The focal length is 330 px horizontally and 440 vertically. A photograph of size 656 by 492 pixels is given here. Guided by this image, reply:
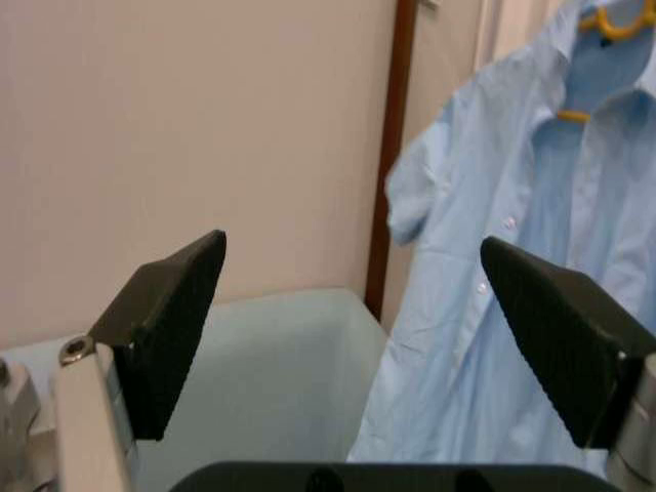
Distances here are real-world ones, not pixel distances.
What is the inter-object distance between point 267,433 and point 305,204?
37.4 centimetres

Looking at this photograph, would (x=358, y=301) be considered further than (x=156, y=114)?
Yes

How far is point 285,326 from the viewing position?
0.673 metres

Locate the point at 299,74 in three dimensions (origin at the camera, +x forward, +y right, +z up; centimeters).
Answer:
(69.5, -5.5, 27.0)

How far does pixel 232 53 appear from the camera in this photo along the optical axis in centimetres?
60.4

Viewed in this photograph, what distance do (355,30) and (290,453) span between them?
715mm

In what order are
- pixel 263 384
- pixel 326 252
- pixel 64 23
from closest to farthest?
pixel 64 23
pixel 263 384
pixel 326 252

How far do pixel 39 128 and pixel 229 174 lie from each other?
0.924 feet

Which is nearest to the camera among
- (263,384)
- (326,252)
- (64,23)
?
(64,23)

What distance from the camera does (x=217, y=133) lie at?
2.019 feet

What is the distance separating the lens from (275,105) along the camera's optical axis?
2.216ft

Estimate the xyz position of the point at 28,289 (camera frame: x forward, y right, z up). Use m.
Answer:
(0.488, -0.441, -0.048)

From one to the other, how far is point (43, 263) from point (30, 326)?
7.5 cm

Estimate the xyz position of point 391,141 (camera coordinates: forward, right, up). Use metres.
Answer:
(0.769, 0.150, 0.181)

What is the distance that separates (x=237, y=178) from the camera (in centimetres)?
65.6

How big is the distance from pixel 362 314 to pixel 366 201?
0.239 meters

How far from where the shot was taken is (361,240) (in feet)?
2.965

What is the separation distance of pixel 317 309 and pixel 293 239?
13.2 centimetres

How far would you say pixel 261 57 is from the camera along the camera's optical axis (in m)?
0.638

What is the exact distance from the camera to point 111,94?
1.657ft

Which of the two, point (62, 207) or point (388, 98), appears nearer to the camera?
point (62, 207)

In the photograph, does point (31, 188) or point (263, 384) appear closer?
point (31, 188)

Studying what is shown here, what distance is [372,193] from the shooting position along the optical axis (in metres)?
0.894
